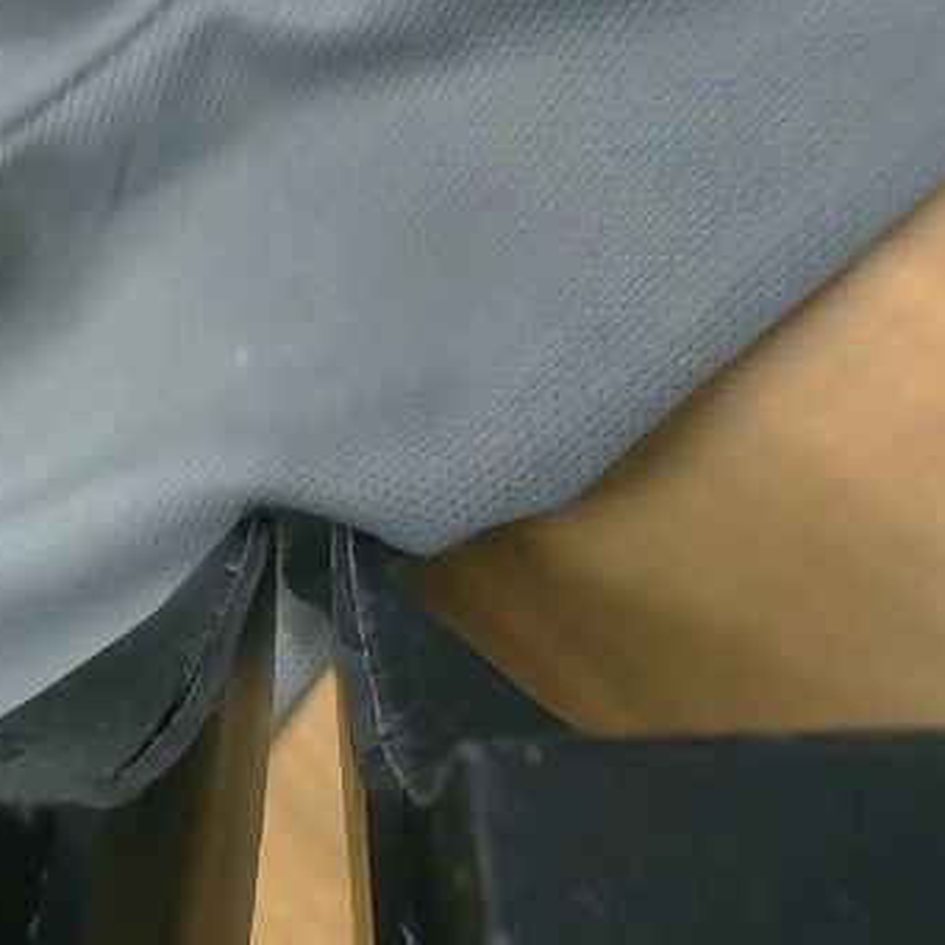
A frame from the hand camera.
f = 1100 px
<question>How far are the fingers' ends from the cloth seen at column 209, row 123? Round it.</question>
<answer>6 cm in a straight line.</answer>
